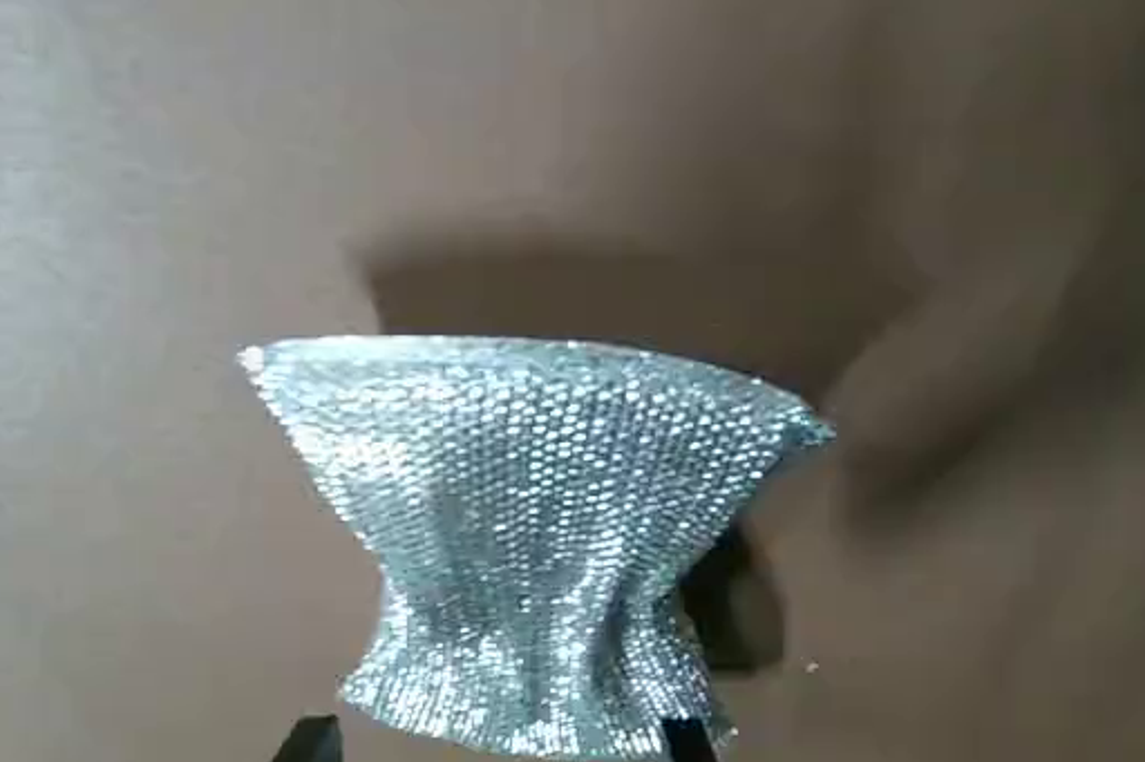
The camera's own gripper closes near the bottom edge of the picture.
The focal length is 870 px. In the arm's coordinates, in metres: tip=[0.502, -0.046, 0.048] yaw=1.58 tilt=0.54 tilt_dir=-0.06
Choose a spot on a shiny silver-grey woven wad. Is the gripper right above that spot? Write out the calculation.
Shiny silver-grey woven wad: pixel (537, 544)
Spot straight below the gripper: (511, 679)
Gap right in the picture ≈ 0.005 m
Gap up in the picture ≈ 0.035 m
Picture right, in the arm's axes = (cos(yaw), sin(yaw)) = (cos(1.58), sin(1.58)) = (-0.009, 1.000)
Picture up, in the arm's axes = (-sin(yaw), cos(yaw)) = (-1.000, -0.009)
Move = gap right * picture right + gap up * picture up = 0.005 * (-0.009, 1.000) + 0.035 * (-1.000, -0.009) = (-0.035, 0.005) m
New position = tip + move = (0.502, -0.046) + (-0.035, 0.005) = (0.467, -0.041) m
Distance to move = sqrt((-0.035)^2 + 0.005^2) = 0.035 m
Lined up (within 0.02 m)? 0.035 >= 0.02, so no
